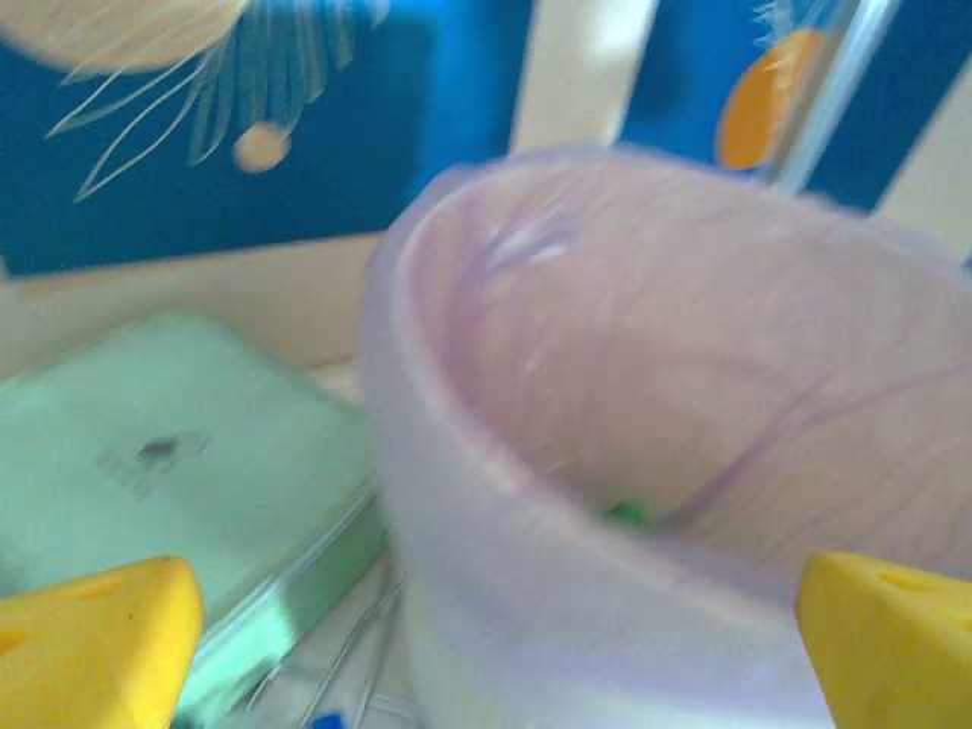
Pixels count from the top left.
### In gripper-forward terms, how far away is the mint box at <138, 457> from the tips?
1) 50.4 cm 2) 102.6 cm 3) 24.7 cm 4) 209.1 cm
3

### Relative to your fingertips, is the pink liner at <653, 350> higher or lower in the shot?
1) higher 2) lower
1

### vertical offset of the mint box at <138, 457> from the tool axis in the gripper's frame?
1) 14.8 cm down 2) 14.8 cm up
1

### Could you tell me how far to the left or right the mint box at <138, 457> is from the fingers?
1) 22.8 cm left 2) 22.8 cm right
1

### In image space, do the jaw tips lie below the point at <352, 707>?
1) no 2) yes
1

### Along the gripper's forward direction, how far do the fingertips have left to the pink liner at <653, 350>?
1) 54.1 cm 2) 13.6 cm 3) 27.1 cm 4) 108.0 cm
3

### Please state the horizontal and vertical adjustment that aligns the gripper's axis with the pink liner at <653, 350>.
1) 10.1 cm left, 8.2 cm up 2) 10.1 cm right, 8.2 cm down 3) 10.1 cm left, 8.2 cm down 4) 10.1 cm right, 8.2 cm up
2

